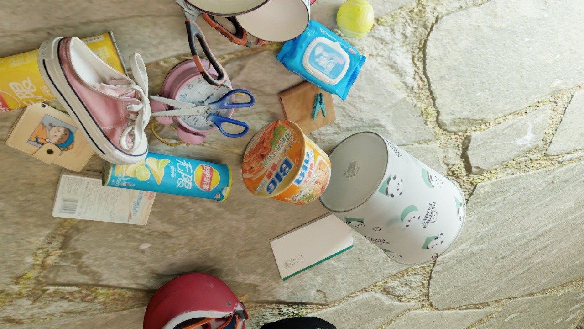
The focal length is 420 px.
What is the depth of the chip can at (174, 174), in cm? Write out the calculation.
Edges: (103, 166), (231, 183)
Physical size parallel to the image plane ≈ 22.6 cm
Size in the image = √((231 − 103)² + (183 − 166)²) = 129 px
Distance = focal length × physical size ÷ size in the image = 420 × 22.6 ÷ 129 = 73.6 cm
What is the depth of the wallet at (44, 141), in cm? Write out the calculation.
Edges: (16, 120), (92, 155)
Physical size parallel to the image plane ≈ 13.0 cm
Size in the image = √((92 − 16)² + (155 − 120)²) = 84 px
Distance = focal length × physical size ÷ size in the image = 420 × 13.0 ÷ 84 = 65.0 cm
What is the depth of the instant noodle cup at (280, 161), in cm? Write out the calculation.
Edges: (242, 162), (330, 162)
Physical size parallel to the image plane ≈ 16.8 cm
Size in the image = 330 − 242 = 88 px
Distance = focal length × physical size ÷ size in the image = 420 × 16.8 ÷ 88 = 80.2 cm
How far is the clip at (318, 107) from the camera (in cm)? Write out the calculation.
Edges: (320, 93), (323, 116)
Physical size parallel to the image plane ≈ 4.5 cm
Size in the image = √((323 − 320)² + (116 − 93)²) = 23 px
Distance = focal length × physical size ÷ size in the image = 420 × 4.5 ÷ 23 = 82.2 cm
